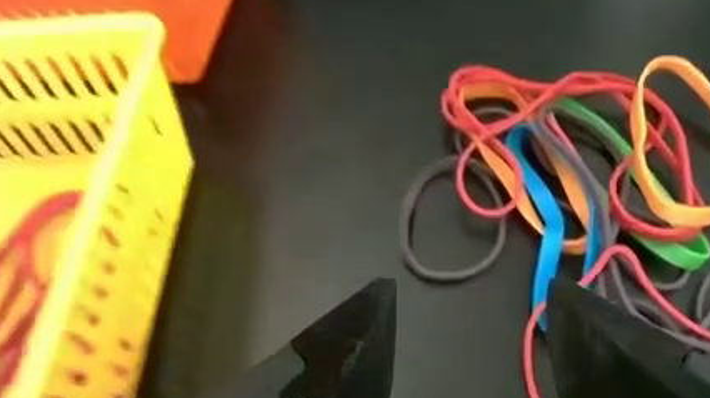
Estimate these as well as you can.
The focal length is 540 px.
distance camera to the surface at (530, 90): 193 millimeters.
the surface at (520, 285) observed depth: 166 millimeters.
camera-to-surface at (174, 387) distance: 169 millimeters.
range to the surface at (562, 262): 166 millimeters.
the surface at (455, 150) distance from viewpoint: 198 millimeters.
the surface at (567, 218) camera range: 174 millimeters.
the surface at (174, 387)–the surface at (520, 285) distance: 110 millimeters.
